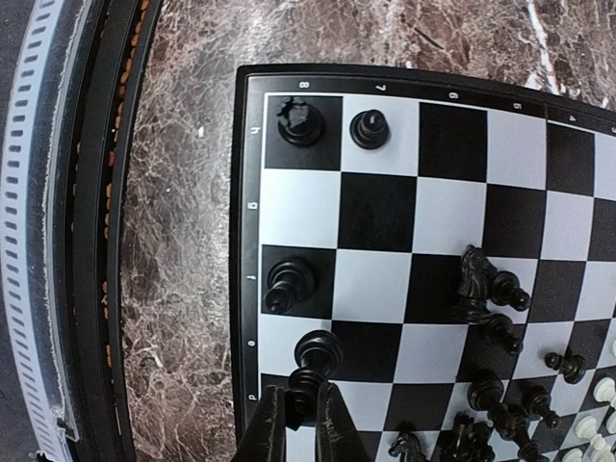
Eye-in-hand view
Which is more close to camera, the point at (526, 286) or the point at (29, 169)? point at (526, 286)
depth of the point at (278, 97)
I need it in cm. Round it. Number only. 13
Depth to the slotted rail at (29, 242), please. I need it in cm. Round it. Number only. 17
